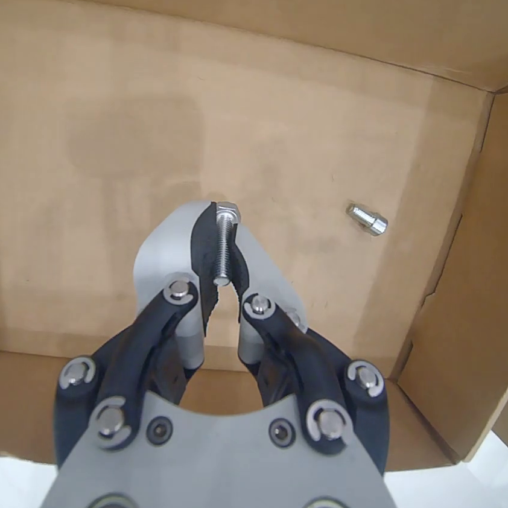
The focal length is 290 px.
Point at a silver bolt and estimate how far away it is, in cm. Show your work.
Location: (373, 222)
Opposite edges: (349, 205), (384, 231)
Apparent size = √((384 - 349)² + (231 - 205)²) = 44 px
True size ≈ 2.5 cm
Distance = focal length · true size / apparent size = 290 · 2.5 / 44 = 16.5 cm
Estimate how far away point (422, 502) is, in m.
0.28
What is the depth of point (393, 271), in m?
0.18
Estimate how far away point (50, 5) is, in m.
0.13
